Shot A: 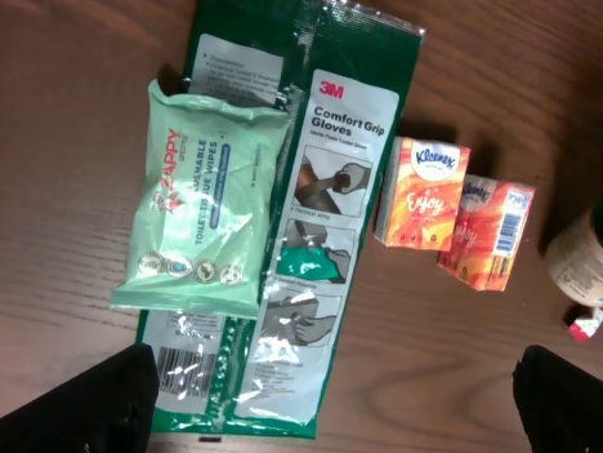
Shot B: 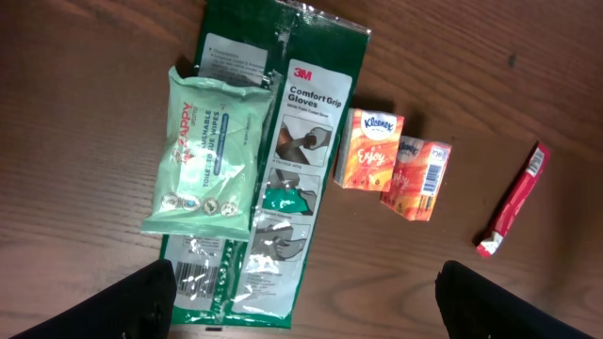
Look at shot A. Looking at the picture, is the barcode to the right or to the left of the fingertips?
left
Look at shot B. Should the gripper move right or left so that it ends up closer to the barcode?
left
